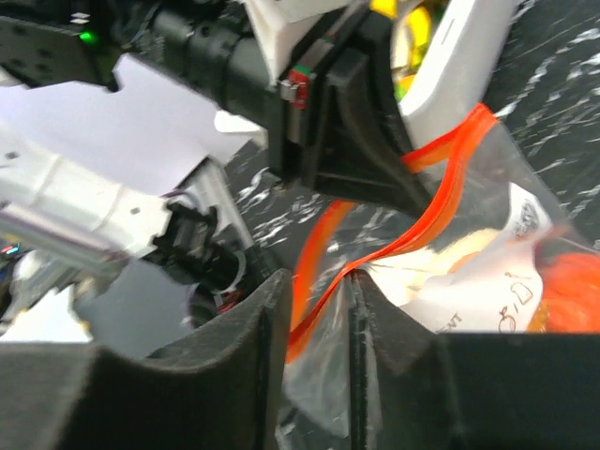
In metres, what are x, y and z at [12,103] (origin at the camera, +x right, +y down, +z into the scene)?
(-0.431, -0.183, 0.654)

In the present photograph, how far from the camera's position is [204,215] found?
526 millimetres

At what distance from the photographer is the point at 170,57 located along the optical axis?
0.222 meters

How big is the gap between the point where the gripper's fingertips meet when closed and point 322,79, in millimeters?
86

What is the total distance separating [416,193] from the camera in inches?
9.27

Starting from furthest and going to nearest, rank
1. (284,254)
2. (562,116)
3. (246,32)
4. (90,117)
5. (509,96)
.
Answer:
1. (90,117)
2. (284,254)
3. (509,96)
4. (562,116)
5. (246,32)

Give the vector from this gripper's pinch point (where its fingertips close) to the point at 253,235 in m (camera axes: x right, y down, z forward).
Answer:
(-0.075, -0.002, 0.481)

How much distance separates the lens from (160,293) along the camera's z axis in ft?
2.321

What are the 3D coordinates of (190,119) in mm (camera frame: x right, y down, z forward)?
(-201, -196, 780)

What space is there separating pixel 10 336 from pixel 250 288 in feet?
2.337

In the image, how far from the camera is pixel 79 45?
216 millimetres

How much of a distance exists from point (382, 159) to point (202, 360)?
166 mm

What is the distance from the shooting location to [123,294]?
785mm

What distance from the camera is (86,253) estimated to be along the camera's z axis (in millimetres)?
807

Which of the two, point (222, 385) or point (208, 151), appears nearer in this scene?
point (222, 385)

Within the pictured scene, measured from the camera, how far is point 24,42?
0.225 m

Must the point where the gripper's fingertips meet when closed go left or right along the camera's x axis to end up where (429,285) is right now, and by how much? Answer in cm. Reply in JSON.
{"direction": "right", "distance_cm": 4.2}

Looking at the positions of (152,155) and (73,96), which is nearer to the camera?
(73,96)

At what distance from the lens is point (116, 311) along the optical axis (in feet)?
2.533

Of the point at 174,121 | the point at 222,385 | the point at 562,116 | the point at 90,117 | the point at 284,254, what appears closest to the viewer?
the point at 222,385

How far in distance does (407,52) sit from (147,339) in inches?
22.82

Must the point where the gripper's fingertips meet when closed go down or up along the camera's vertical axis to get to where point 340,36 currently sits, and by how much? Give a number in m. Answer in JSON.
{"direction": "up", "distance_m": 0.103}

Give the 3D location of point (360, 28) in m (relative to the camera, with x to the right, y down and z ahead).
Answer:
(0.029, -0.092, 0.189)

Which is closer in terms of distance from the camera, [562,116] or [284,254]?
[562,116]

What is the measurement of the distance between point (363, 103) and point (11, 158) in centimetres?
38.2

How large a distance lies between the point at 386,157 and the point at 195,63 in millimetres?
112

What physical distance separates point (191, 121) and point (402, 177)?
0.634 m
